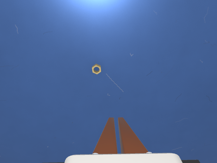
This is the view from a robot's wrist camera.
| the nut at column 95, row 71 camera depth (centimetres) | 16.1 |
| estimated depth of the surface at column 206, row 156 (centimetres) | 23.3 |
| the surface at column 116, row 14 range from camera (centimetres) | 13.9 |
